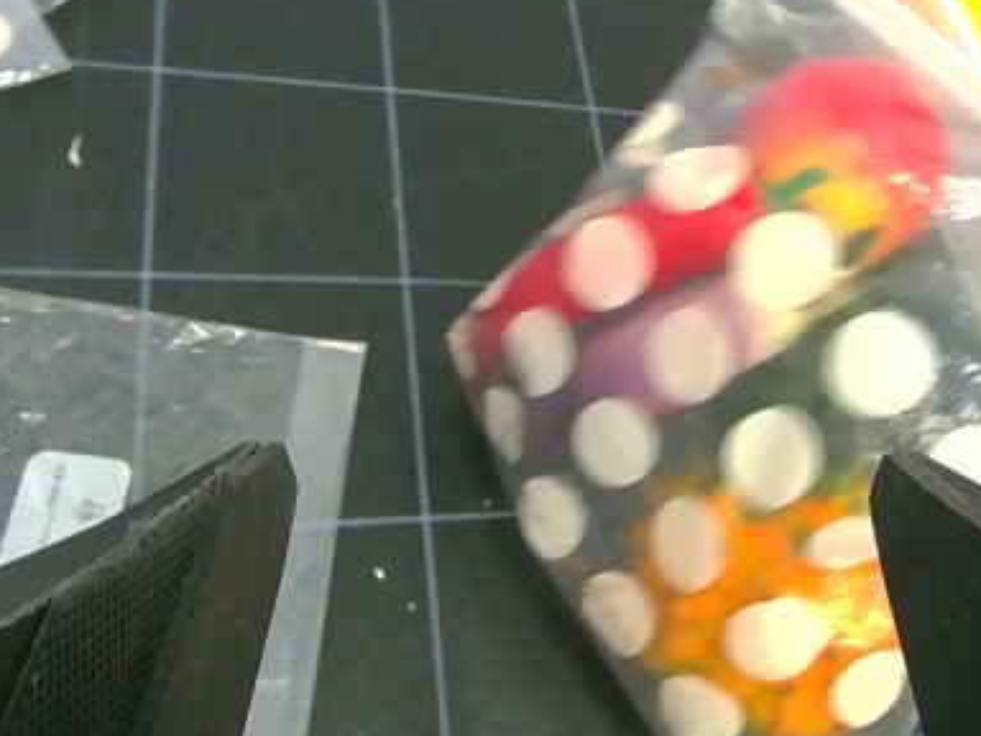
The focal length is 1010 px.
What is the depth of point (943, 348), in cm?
26.8
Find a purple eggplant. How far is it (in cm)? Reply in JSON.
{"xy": [642, 356], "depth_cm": 31.3}
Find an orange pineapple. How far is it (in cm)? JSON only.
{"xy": [770, 612], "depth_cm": 30.0}
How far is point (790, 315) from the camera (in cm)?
28.6
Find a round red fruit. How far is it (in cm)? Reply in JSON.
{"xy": [872, 134], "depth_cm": 27.9}
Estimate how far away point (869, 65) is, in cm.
28.6
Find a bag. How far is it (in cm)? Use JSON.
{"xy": [706, 481], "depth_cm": 30.4}
